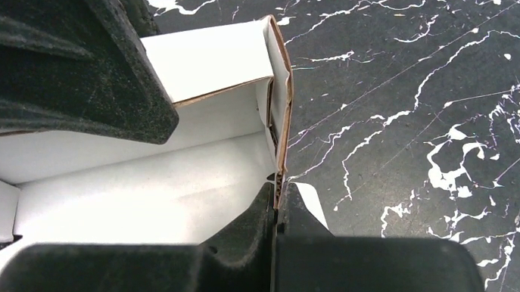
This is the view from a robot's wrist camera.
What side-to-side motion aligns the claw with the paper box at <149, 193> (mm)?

Left by 63 millimetres.

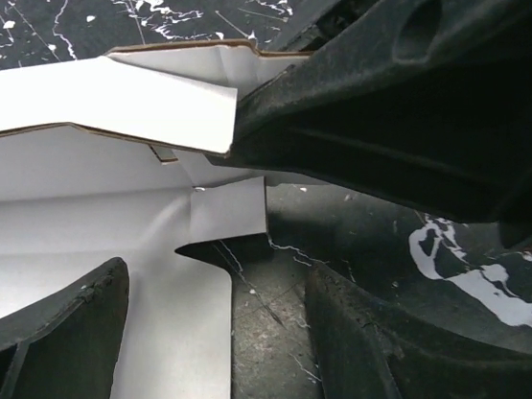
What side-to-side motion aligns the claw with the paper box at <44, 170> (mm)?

Left by 65 millimetres.

